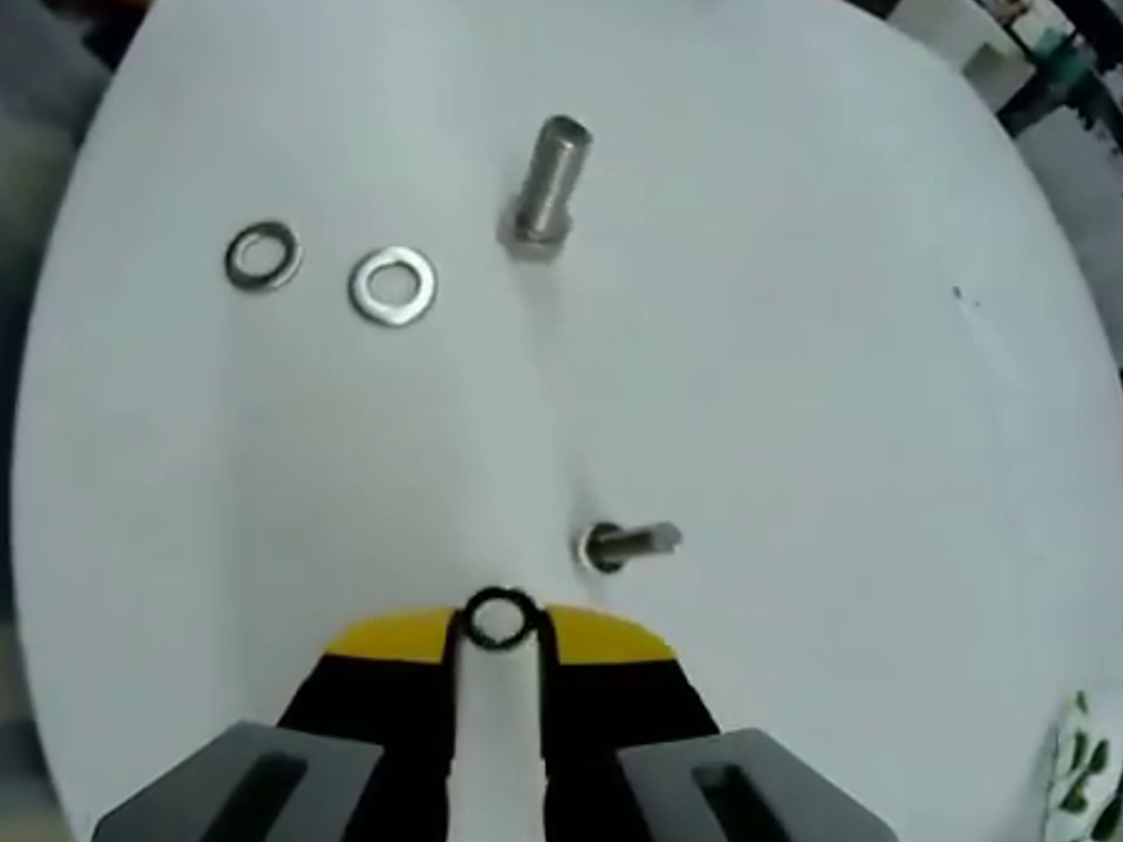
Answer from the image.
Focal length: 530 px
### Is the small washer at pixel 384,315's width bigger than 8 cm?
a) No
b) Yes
a)

